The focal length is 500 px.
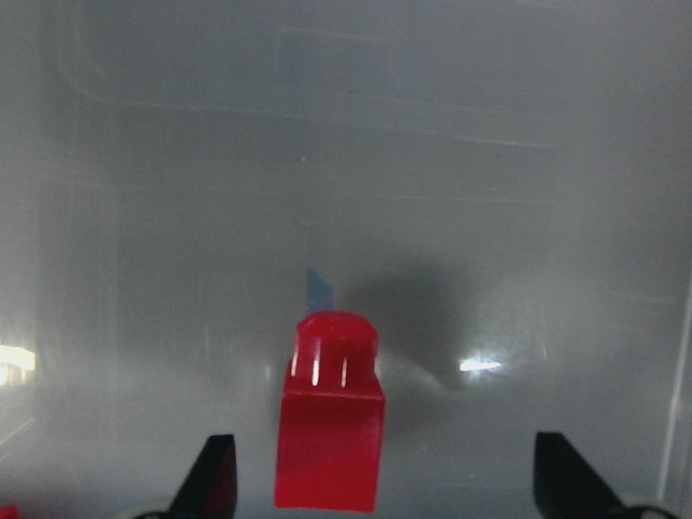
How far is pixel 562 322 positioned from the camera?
0.613ft

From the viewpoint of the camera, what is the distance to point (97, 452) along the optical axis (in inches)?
7.09

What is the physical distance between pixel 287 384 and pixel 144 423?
6.7 cm

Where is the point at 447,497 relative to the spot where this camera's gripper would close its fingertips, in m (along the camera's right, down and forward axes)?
(0.025, 0.033, 0.032)

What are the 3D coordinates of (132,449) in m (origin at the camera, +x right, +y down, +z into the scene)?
(-0.079, 0.069, 0.181)

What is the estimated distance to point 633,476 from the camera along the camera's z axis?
0.20 meters

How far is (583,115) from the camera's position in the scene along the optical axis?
17.8 cm

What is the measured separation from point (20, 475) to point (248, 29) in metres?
0.18

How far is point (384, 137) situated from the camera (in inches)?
6.85

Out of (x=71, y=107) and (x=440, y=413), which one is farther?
(x=440, y=413)

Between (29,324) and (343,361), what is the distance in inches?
4.42

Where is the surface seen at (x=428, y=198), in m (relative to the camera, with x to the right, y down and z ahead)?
(0.028, -0.021, 0.178)

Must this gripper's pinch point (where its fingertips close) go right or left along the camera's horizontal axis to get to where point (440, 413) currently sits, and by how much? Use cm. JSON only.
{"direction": "right", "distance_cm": 2.2}

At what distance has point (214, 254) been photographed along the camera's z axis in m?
0.17

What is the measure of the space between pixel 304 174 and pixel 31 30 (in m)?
0.10

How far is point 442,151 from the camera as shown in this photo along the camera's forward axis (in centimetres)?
17.6

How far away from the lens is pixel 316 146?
0.566ft

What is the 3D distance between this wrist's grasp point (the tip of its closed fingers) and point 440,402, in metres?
0.04

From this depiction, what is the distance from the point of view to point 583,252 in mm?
184

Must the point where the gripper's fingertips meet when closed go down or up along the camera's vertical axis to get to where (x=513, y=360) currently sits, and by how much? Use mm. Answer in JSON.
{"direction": "up", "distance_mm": 20}

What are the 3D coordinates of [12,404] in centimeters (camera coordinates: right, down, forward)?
(-11.9, 5.2, 17.6)

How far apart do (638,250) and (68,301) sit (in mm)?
206

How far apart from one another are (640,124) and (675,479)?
140mm
